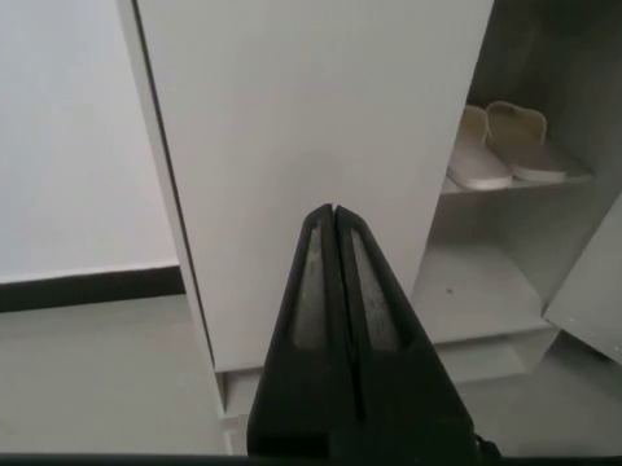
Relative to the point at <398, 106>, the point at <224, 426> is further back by 26.3 centimetres.
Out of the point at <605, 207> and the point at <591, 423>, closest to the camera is the point at <605, 207>.
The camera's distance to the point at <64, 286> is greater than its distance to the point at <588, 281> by 16.8 centimetres.
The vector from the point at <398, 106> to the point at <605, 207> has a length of 34.6 centimetres.
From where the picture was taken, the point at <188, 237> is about 40.0 centimetres away.
